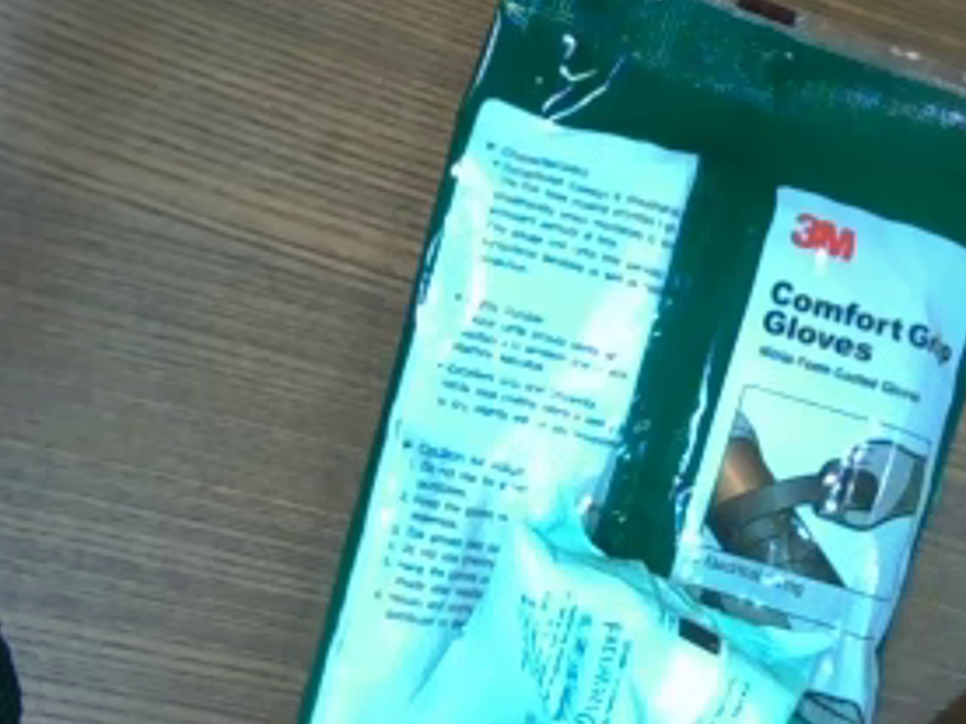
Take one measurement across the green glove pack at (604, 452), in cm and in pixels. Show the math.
Actual size ≈ 12.4 cm
Edge pixels: (389, 395), (916, 537)
Size in pixels = √((916 − 389)² + (537 − 395)²) = 546 px
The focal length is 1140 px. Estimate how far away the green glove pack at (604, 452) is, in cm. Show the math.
Depth = focal length × actual size / size in pixels = 1140 × 12.4 / 546 = 25.9 cm
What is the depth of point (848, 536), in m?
0.26
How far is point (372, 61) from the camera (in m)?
0.26
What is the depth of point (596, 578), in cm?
21.6
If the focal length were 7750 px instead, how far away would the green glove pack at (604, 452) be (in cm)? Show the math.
Depth = focal length × actual size / size in pixels = 7750 × 12.4 / 546 = 176.0 cm
